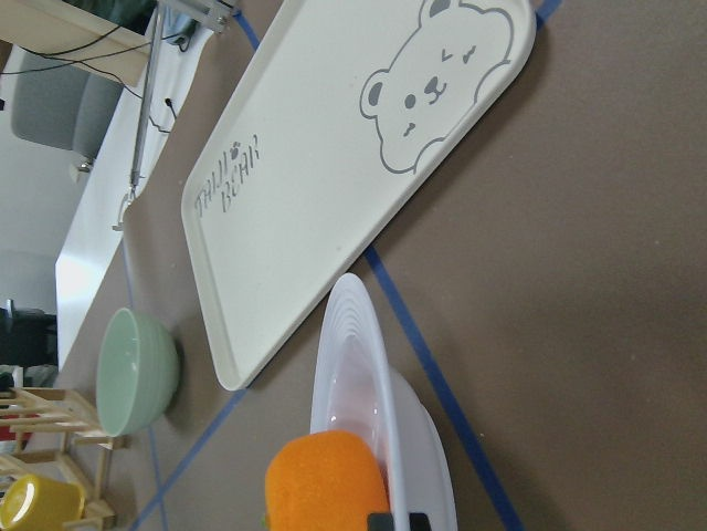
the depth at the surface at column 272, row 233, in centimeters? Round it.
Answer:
Roughly 43 centimeters.
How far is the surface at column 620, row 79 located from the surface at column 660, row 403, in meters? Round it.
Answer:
approx 0.14 meters
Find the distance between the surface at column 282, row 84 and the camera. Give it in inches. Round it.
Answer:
Depth: 18 inches.
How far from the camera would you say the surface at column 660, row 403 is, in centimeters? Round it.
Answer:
Depth: 20 centimeters.
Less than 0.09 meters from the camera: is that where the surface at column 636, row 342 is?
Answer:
No.
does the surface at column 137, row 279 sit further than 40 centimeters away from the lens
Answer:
Yes.
